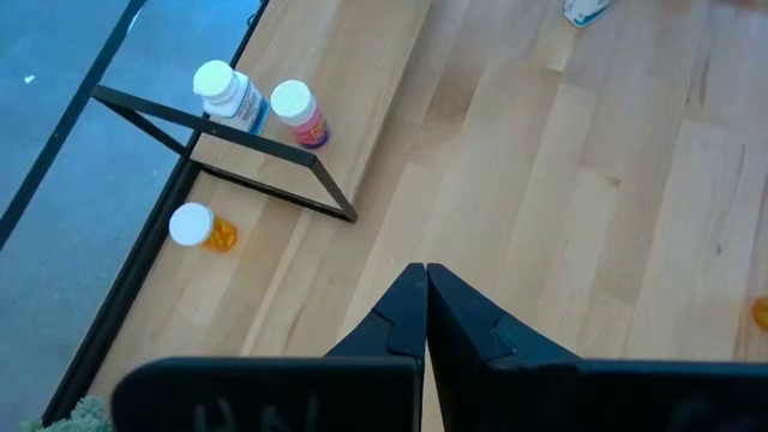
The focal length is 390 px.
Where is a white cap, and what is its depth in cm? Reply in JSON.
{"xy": [190, 226], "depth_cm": 40.0}
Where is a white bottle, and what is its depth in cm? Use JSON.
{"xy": [233, 100], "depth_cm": 37.5}
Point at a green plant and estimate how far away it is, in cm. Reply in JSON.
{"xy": [94, 413], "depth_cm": 33.9}
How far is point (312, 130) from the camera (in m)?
0.385
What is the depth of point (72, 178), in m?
1.403
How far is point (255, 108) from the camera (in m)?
0.408
